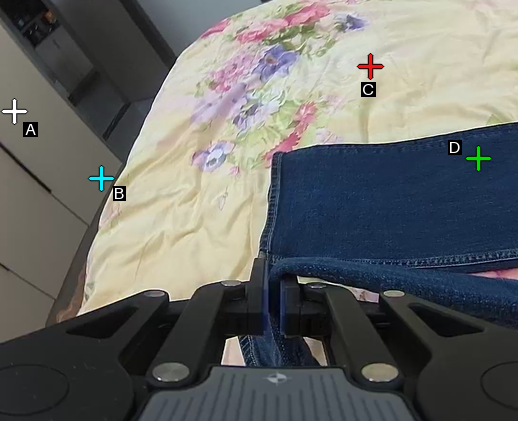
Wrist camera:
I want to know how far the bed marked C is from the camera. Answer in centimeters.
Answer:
51.2 cm
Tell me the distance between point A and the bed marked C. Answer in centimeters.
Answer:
151.7 cm
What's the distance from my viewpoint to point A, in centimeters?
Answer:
128.7 cm
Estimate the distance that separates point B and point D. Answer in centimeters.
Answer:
176.7 cm
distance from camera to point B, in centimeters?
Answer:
173.9 cm
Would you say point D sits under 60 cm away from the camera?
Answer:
Yes
